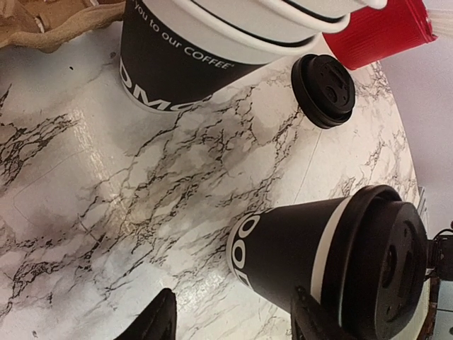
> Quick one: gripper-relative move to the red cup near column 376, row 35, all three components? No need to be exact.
19 centimetres to the right, 16 centimetres up and 23 centimetres forward to get there.
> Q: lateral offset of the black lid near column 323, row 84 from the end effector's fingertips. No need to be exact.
It's 9 centimetres to the right.
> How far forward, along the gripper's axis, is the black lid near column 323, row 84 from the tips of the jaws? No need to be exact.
Around 18 centimetres forward.
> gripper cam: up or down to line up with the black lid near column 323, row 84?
Camera frame says up.
